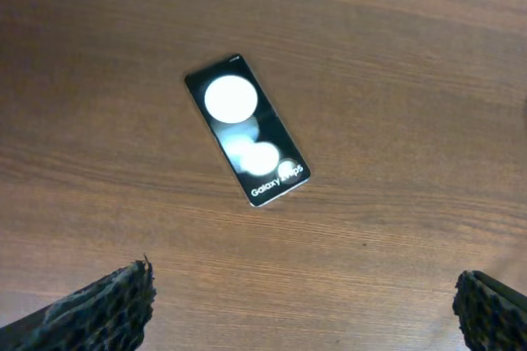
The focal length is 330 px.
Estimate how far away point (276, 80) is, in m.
0.38
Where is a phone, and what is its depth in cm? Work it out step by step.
Position in the image: (260, 150)
Edge pixels: (213, 64), (283, 192)
Span in pixels = √((283 − 213)² + (192 − 64)²) = 146 px
Actual span ≈ 16.7 cm
Distance from the camera = focal length × actual span ÷ span in pixels = 330 × 16.7 ÷ 146 = 37.7 cm
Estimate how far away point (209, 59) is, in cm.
37.4
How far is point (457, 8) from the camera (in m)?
0.43
